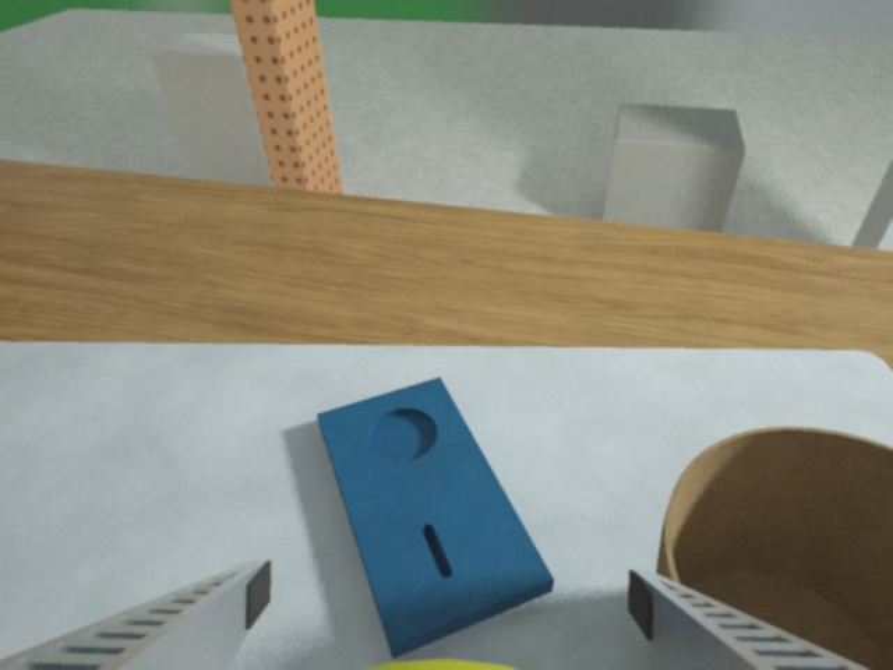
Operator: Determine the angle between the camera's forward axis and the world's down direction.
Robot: about 50°
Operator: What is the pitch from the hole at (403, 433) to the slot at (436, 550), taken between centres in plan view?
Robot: about 0.07 m
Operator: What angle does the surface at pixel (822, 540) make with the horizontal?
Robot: about 77°
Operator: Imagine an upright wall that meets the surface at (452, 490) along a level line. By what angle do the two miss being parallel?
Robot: about 90°
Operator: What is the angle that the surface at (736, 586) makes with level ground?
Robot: about 0°
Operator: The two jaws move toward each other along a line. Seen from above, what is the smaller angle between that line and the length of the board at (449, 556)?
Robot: about 67°
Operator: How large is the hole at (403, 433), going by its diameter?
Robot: about 0.03 m
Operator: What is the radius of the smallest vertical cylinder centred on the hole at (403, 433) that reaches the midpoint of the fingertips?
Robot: about 0.13 m
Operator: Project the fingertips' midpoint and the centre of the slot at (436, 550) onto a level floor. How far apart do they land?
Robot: about 0.07 m
